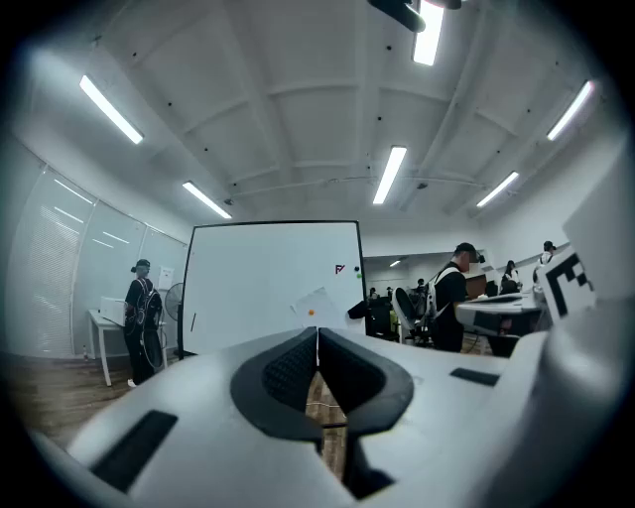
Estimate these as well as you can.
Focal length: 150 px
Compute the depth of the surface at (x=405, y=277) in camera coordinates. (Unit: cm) 459.7 centimetres
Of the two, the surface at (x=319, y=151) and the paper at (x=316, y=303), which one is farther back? the surface at (x=319, y=151)
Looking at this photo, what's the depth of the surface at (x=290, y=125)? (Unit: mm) 2161 millimetres
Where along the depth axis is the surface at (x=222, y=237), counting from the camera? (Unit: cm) 95.7 centimetres
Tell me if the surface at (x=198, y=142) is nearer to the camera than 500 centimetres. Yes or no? yes
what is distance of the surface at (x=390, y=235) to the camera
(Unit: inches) 170.0 inches
